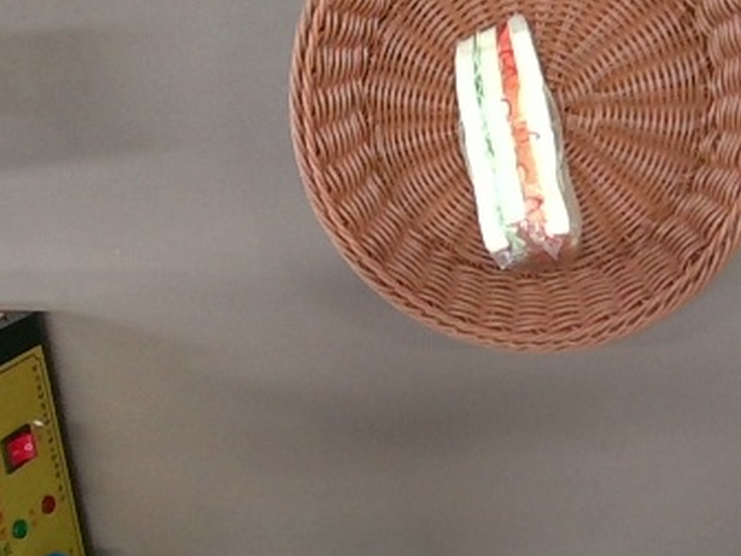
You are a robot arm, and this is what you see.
Estimate the camera's range to the yellow panel. Answer: 58.9 centimetres
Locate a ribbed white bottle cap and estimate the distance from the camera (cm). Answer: ribbed white bottle cap not found
Point to the round reddish-brown wicker basket. Answer: 382,221
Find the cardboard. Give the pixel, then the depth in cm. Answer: not in this picture
Can the camera see the sandwich right now? Write 1 for yes and 0 for no. Answer: 1
